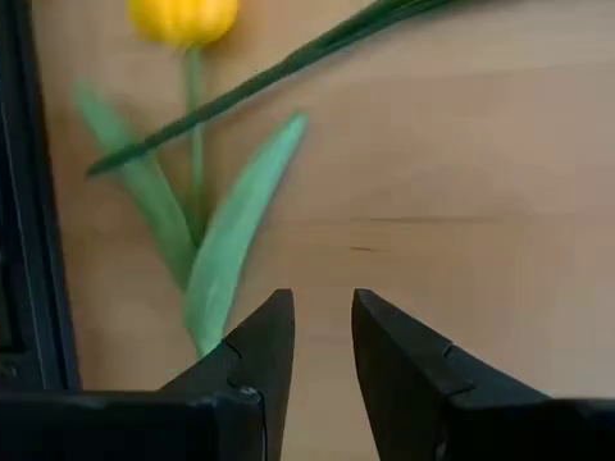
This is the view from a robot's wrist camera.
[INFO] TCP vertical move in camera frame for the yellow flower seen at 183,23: Up
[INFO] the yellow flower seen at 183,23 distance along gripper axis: 5 centimeters
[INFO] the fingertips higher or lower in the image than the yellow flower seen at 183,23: Lower
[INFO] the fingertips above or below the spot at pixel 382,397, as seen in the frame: Above
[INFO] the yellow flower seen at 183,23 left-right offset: Left 4 centimeters
